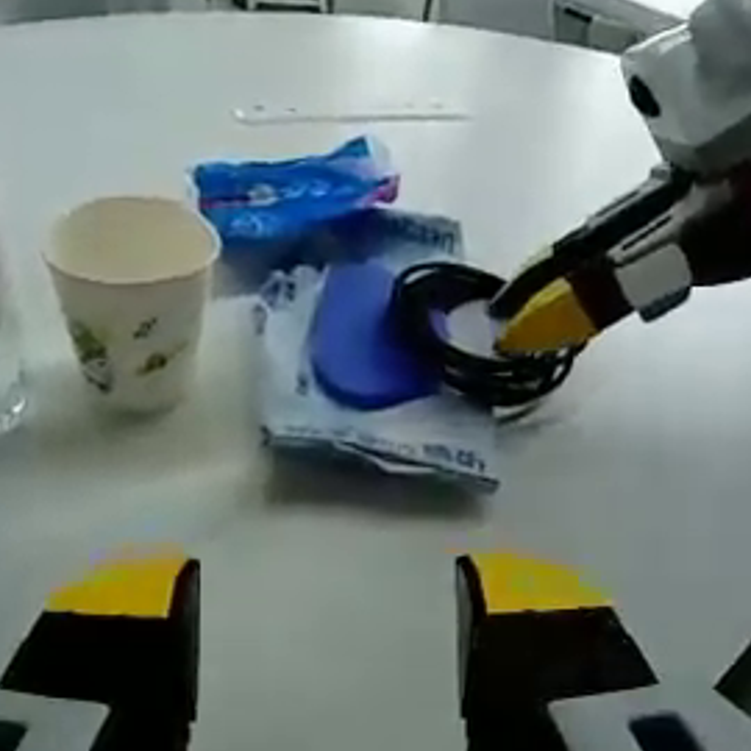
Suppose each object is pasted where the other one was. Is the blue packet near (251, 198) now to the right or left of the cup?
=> left
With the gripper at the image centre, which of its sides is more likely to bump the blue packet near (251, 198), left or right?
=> left
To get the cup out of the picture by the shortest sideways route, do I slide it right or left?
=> left
